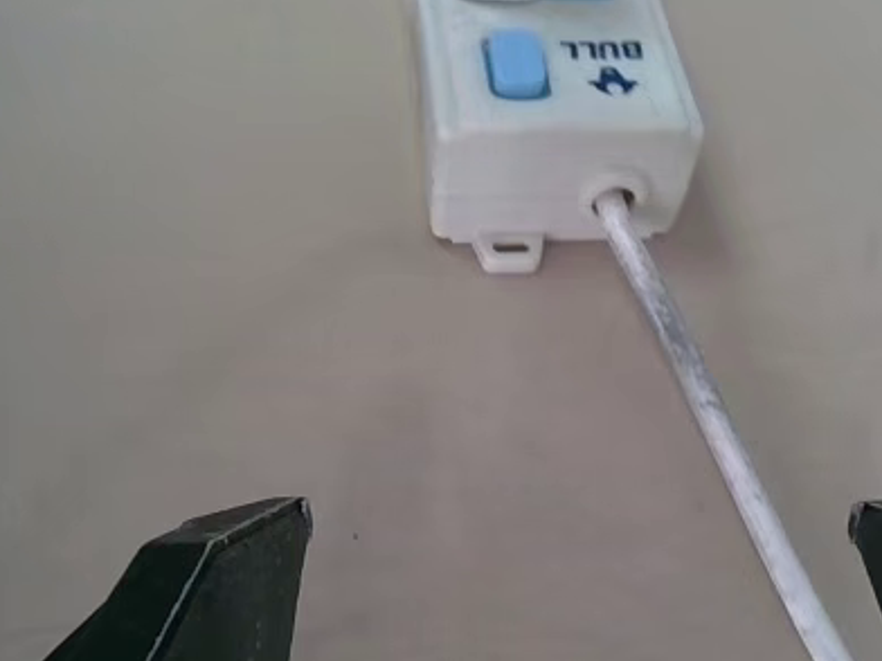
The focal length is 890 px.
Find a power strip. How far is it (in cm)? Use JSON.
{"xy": [556, 93], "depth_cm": 18.3}
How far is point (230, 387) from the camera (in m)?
0.184
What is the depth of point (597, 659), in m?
0.164
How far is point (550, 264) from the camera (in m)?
0.213
